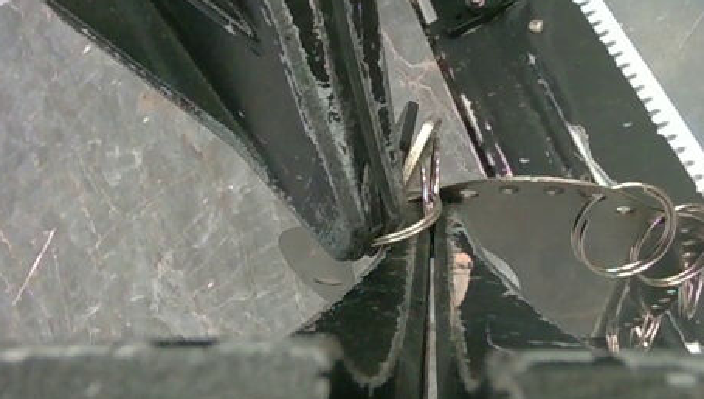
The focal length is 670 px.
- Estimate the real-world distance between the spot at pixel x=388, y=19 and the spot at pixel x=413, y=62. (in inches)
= 2.2
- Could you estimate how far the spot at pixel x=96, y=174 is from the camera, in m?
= 0.636
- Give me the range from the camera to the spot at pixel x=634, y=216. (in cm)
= 13.5
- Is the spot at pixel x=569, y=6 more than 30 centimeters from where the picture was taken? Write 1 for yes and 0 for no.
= 1
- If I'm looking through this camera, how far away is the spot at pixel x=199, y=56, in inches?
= 4.8
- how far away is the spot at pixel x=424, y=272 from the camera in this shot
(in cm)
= 10.7
